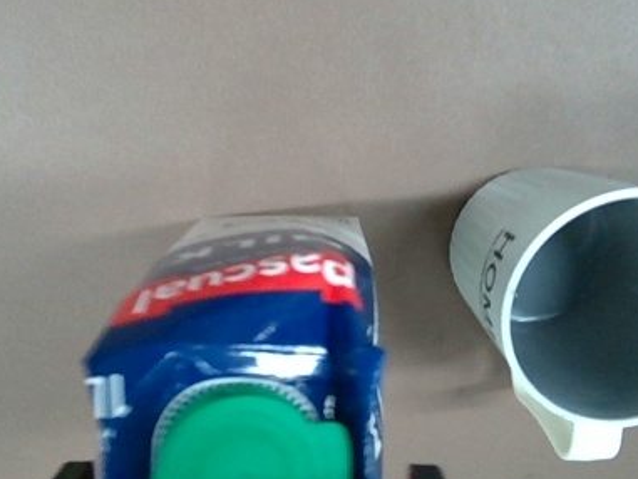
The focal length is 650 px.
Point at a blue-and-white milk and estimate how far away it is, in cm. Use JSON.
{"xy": [243, 437], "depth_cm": 11.4}
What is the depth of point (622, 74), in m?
0.281
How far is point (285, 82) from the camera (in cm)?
28.6
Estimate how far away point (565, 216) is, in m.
0.201
